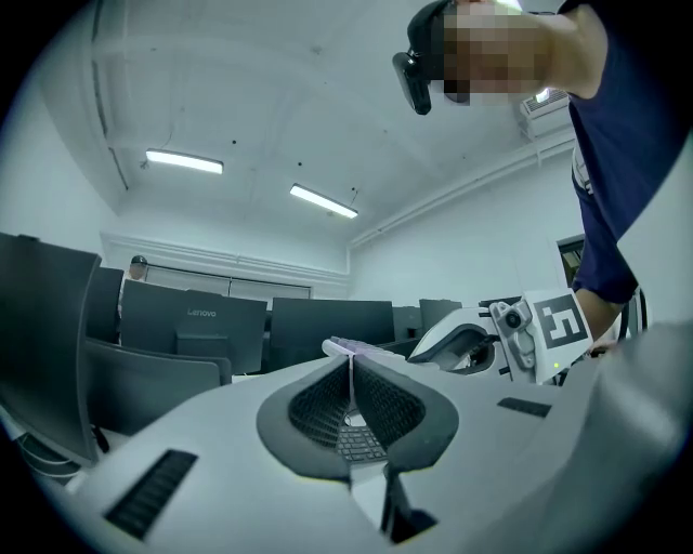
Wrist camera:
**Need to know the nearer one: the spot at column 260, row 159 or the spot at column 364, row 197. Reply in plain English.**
Comparing the spot at column 260, row 159 and the spot at column 364, row 197, the smaller distance from the camera belongs to the spot at column 260, row 159.

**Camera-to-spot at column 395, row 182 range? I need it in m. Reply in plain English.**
The distance between the lens and the spot at column 395, row 182 is 2.70m.

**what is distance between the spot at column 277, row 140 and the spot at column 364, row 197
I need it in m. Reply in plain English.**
The spot at column 277, row 140 and the spot at column 364, row 197 sit about 1.87m from each other.

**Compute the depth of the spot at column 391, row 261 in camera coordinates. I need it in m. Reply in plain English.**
From the lens, the spot at column 391, row 261 is about 3.27m away.

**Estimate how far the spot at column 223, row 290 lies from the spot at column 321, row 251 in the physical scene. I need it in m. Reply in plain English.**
The spot at column 321, row 251 and the spot at column 223, row 290 sit about 2.26m from each other.

